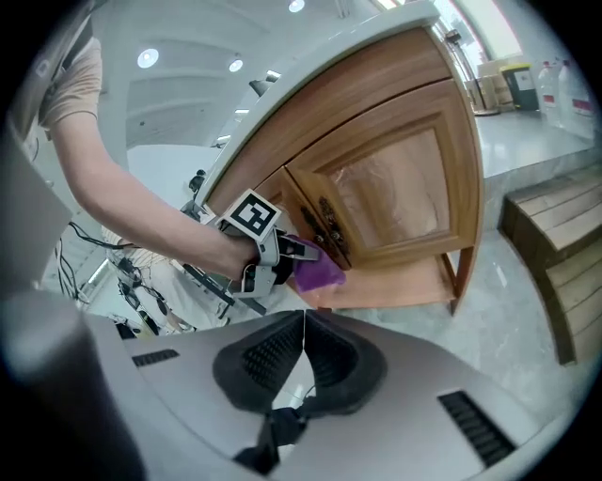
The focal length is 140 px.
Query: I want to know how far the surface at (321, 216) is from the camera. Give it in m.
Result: 0.277 meters
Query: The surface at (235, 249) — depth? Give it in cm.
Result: 20.0 centimeters
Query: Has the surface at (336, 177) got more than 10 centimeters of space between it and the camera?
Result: yes
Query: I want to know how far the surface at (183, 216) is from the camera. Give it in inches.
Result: 6.6 inches
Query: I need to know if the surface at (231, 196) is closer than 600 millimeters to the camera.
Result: yes
